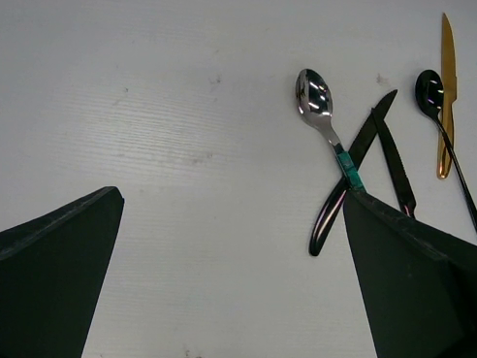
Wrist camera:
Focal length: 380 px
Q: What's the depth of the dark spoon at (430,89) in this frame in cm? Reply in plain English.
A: The range from the camera to the dark spoon at (430,89) is 42.8 cm.
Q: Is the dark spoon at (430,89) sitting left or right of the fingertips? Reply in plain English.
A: In the photo, the dark spoon at (430,89) is found to the right of the gripper.
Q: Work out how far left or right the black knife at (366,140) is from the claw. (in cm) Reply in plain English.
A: For the fingers to line up with the black knife at (366,140), the hand should shift 13.7 cm to the right.
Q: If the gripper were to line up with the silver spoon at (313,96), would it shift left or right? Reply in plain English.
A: Relative to my fingers, the silver spoon at (313,96) is on my right.
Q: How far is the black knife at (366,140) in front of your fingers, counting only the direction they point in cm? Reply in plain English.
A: The approach-axis offset between the TCP and the black knife at (366,140) is 19.6 cm.
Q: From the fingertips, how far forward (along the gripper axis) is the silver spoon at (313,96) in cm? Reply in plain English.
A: Measured along the approach axis, the fingertips are short of the silver spoon at (313,96) by 21.7 cm.
